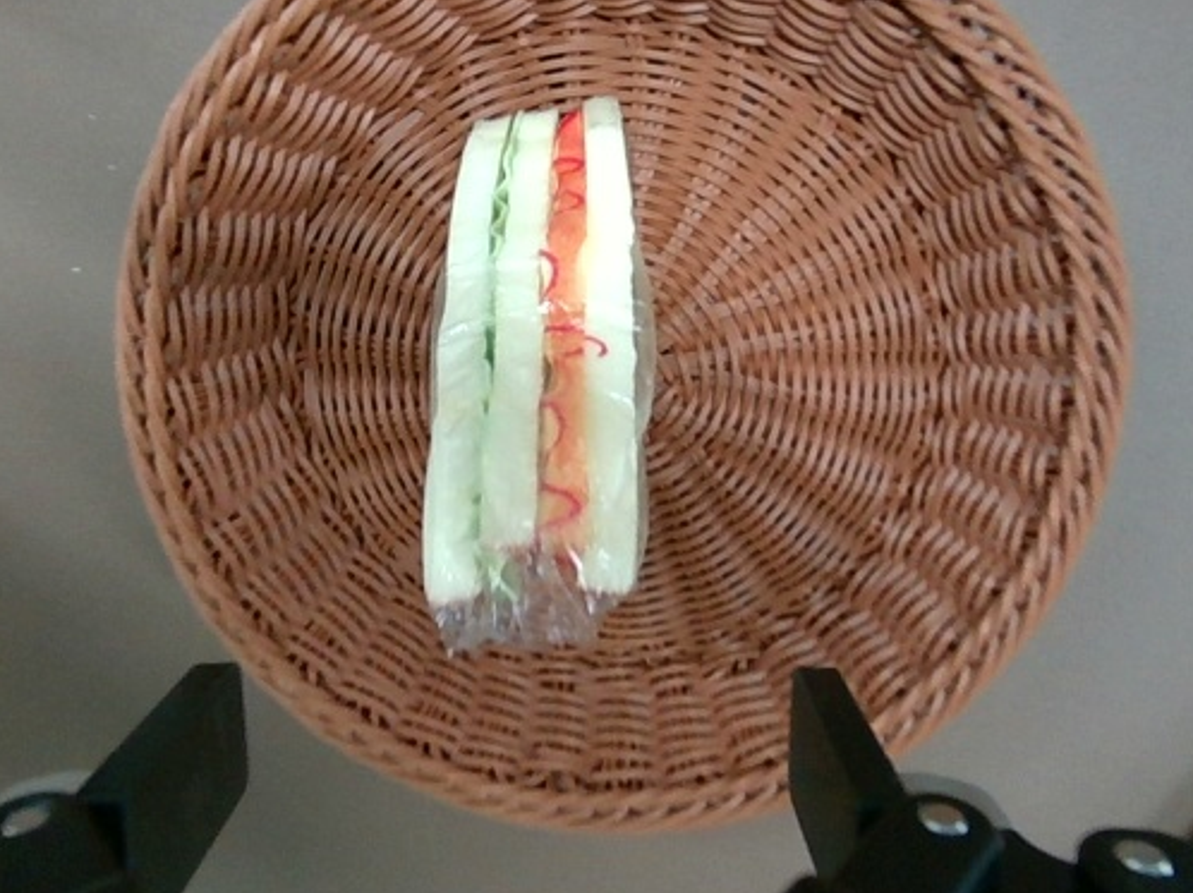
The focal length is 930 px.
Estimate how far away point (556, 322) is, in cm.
22.9
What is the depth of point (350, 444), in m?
0.318
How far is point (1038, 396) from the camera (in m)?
0.272
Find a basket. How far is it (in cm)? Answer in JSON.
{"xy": [873, 372], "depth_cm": 30.3}
